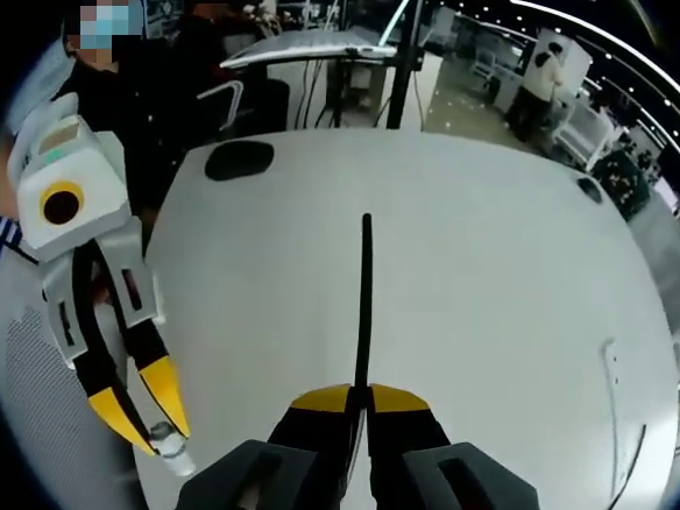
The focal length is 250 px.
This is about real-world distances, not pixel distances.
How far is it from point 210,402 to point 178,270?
0.136 m

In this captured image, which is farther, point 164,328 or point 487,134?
point 487,134

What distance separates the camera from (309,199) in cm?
27.8

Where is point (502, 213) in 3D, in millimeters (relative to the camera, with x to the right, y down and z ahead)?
(230, -62, 293)

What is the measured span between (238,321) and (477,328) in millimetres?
219

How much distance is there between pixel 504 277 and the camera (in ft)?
0.766

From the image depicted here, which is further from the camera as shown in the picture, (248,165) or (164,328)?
(248,165)

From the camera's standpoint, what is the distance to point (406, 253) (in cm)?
24.4

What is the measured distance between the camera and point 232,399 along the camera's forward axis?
15.7 cm

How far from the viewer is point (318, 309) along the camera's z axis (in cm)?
20.6

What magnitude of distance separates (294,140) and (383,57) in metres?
0.195

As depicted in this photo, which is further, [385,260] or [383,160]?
[383,160]

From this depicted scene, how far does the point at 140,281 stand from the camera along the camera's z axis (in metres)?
0.106

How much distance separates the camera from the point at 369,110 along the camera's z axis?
1.831 metres

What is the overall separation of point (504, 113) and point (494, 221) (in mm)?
3753

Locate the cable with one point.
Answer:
[367, 292]

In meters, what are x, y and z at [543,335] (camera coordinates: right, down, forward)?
(0.224, 0.087, 0.193)

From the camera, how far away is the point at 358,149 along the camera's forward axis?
13.58 inches
